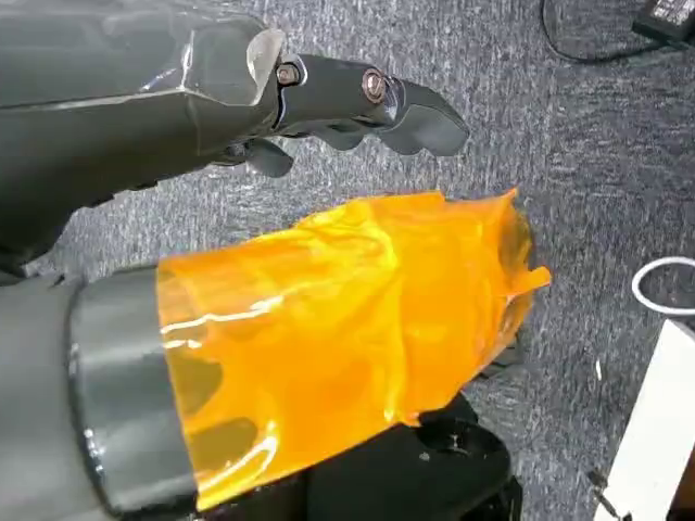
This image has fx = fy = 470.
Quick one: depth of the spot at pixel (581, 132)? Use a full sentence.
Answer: The estimated depth of the spot at pixel (581, 132) from the camera is 52.6 centimetres.
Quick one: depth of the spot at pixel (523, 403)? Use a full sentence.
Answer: The depth of the spot at pixel (523, 403) is 57.4 centimetres.
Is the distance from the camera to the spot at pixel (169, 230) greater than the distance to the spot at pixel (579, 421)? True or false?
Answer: true
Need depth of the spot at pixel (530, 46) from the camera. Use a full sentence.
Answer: The spot at pixel (530, 46) has a depth from the camera of 53.9 centimetres.
